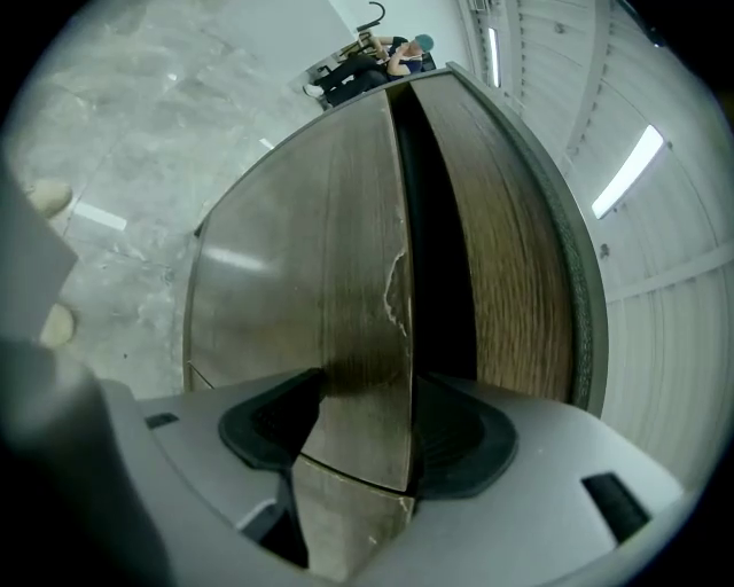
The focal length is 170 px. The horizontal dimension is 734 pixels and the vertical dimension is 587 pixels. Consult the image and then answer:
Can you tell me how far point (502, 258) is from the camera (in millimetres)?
69

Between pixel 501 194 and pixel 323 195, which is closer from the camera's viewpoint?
pixel 501 194

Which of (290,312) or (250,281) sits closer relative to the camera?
(290,312)

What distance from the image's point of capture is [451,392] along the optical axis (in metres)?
0.058

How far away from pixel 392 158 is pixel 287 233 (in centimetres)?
9.9

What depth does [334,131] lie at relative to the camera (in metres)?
0.135

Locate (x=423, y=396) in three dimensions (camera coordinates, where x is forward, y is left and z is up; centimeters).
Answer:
(7.3, -2.8, -5.3)

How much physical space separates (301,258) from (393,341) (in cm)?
8.5

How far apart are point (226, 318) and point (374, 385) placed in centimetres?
16.0

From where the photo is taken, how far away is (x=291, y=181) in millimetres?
141

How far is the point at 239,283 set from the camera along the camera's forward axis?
147 millimetres

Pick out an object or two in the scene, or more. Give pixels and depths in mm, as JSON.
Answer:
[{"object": "brown wooden cabinet door", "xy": [287, 275], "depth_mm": 123}]

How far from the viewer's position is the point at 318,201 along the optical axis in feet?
0.406

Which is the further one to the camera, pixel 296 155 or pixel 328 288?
pixel 296 155

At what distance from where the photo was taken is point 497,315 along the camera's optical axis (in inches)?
2.59

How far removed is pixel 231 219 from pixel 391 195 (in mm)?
215

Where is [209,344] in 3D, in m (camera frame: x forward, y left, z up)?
(0.160, 0.185, -0.068)

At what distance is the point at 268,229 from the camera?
5.54 inches
